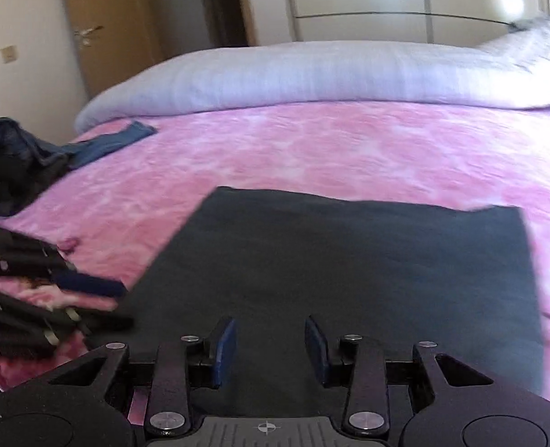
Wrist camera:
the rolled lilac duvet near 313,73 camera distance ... 763 millimeters.
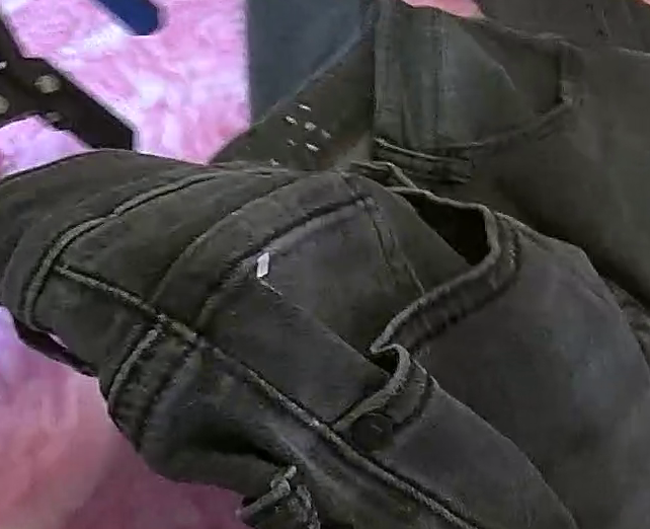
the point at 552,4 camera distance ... 399 millimeters.
